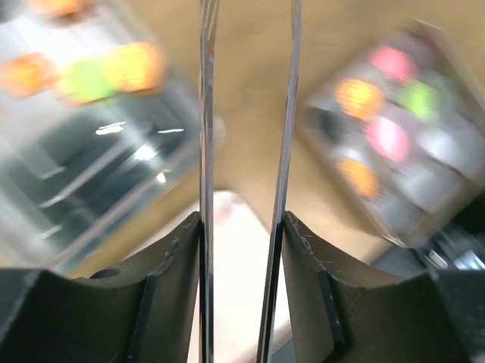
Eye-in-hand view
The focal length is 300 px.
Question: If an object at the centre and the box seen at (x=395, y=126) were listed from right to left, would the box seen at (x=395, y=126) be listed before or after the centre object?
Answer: Before

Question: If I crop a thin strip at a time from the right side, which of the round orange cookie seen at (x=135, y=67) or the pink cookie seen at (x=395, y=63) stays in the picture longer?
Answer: The round orange cookie

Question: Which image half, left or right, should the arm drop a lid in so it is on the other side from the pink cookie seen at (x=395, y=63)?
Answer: Left

